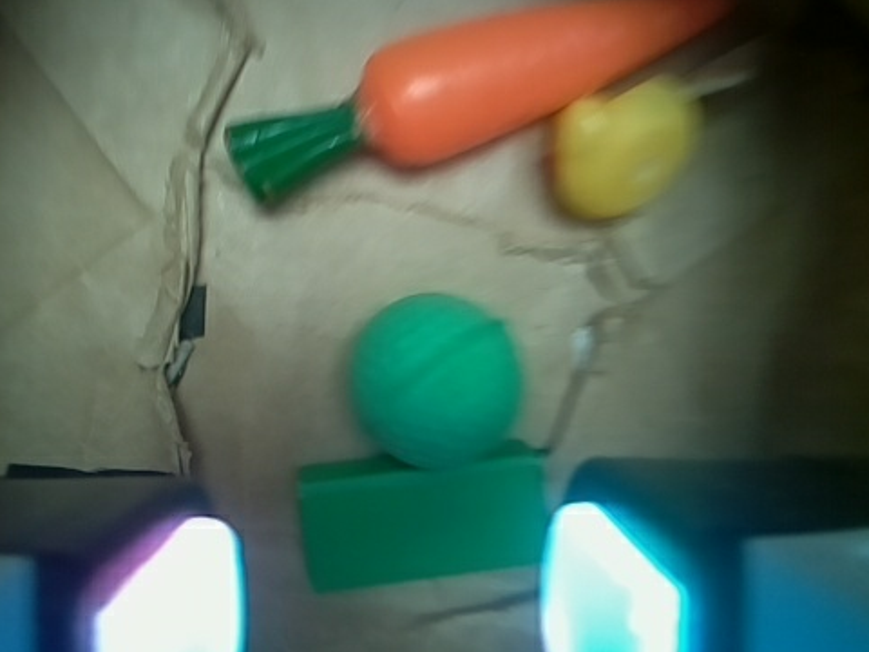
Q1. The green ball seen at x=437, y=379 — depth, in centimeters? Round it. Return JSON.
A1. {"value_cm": 13}

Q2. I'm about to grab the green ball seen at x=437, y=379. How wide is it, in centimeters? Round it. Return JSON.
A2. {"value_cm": 4}

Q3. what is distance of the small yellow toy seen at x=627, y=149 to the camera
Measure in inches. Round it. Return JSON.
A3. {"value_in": 5}

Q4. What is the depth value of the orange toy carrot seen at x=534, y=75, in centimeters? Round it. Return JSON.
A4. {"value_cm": 13}

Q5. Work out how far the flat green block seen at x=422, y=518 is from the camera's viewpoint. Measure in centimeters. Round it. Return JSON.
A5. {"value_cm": 14}

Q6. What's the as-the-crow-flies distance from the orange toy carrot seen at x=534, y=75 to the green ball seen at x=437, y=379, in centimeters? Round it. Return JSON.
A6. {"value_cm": 7}

